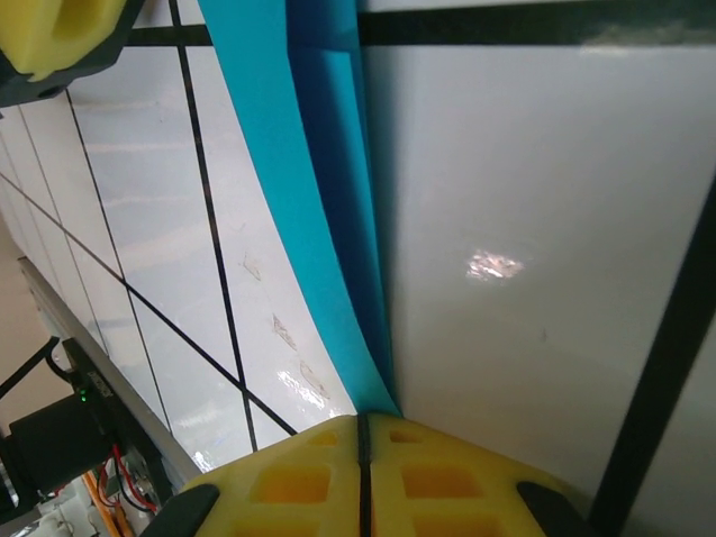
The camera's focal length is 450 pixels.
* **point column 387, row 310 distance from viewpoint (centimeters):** 7.8
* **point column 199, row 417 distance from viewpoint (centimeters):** 19.4
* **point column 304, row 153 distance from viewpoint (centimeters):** 7.0
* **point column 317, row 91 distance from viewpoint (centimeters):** 6.4
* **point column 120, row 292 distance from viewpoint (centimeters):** 21.9
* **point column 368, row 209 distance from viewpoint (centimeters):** 6.8
